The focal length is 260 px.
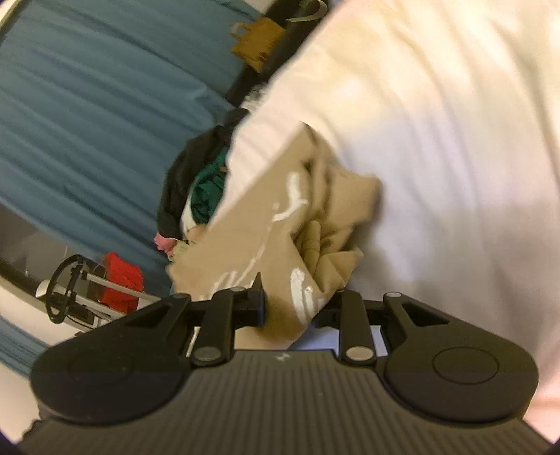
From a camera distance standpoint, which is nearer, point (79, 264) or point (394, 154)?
point (394, 154)

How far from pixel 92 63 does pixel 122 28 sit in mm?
261

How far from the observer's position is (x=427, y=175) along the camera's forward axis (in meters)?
0.147

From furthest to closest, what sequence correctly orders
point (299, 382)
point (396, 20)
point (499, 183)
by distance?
point (396, 20)
point (499, 183)
point (299, 382)

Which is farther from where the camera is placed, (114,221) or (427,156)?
(114,221)

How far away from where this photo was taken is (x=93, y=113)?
102.9 centimetres

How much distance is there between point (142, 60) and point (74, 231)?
1005 mm

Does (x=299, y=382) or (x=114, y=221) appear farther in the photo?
(x=114, y=221)

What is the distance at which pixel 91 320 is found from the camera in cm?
131.2

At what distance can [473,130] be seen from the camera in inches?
4.99

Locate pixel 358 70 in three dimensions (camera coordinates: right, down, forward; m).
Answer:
(0.079, -0.158, 0.238)

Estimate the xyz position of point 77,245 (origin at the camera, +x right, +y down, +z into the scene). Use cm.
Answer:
(-112.9, 14.4, 108.1)

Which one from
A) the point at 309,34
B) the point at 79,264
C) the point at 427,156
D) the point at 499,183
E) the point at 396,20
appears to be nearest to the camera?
the point at 499,183

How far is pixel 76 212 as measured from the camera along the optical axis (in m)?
1.093

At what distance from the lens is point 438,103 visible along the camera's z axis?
15.2cm

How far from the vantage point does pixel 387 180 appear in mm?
171

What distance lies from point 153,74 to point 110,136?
0.402 meters

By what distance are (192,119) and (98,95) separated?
0.581 meters

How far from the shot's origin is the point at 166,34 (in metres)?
1.066

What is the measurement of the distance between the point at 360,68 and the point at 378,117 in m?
0.087

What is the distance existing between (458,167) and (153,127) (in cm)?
142.0

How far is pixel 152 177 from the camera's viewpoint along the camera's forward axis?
4.166 feet

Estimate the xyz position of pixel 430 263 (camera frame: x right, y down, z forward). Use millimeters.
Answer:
(82, 25, 129)
